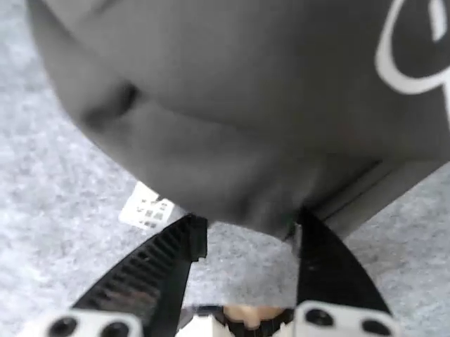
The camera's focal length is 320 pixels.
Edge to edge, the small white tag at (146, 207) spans 0.7 inches.
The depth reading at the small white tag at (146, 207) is 4.6 inches.
